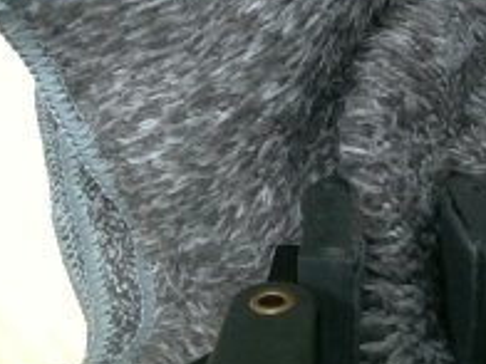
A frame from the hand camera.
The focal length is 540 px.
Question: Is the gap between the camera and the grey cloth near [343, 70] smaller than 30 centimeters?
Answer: yes

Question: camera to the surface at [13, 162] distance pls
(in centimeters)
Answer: around 15.5 centimeters

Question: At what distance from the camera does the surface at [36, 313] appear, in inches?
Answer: around 5.7 inches

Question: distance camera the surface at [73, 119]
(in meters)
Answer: around 0.111 meters

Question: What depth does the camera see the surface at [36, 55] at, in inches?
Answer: around 4.5 inches

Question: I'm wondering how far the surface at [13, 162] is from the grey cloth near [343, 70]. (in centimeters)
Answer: around 9.5 centimeters

